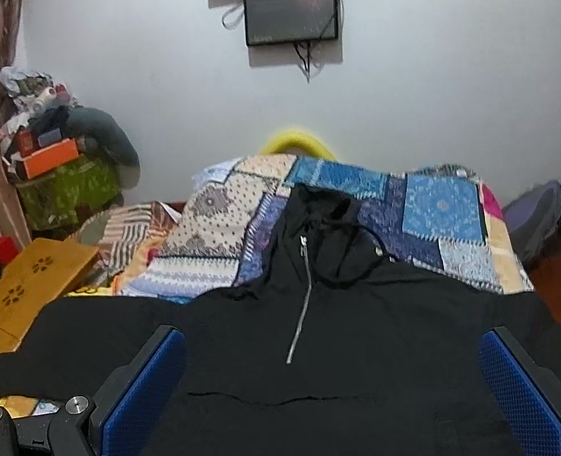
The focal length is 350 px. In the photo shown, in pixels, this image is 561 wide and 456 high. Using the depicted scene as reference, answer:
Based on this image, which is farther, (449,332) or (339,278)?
(339,278)

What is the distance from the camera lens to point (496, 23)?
1.126 metres

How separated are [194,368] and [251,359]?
3.19 inches

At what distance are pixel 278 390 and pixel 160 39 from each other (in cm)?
166.5

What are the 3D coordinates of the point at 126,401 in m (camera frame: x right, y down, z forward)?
(-0.040, 0.043, 0.074)

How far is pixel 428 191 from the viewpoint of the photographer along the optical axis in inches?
31.00

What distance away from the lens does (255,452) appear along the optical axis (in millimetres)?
276

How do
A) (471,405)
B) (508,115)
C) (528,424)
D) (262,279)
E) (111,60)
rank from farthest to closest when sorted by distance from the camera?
(111,60), (508,115), (262,279), (471,405), (528,424)

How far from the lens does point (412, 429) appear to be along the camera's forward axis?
0.818 ft

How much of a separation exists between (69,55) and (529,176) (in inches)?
101.99

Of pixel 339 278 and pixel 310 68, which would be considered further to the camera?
pixel 310 68

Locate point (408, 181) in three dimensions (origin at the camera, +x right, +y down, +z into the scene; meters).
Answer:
(0.313, -0.116, 0.809)

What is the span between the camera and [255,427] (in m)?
0.311

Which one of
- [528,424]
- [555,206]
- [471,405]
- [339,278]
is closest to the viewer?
[528,424]

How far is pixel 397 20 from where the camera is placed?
1239 mm

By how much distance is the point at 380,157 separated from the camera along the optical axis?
5.100 feet

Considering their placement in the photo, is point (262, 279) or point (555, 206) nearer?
point (262, 279)

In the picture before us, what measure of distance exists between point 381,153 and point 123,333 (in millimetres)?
1366

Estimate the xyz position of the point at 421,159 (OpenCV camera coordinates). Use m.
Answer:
(0.655, -0.326, 1.513)

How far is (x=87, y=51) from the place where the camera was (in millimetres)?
1533

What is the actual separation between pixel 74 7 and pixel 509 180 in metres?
2.545

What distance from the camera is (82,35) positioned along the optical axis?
1.494m

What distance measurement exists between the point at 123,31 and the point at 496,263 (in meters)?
1.879
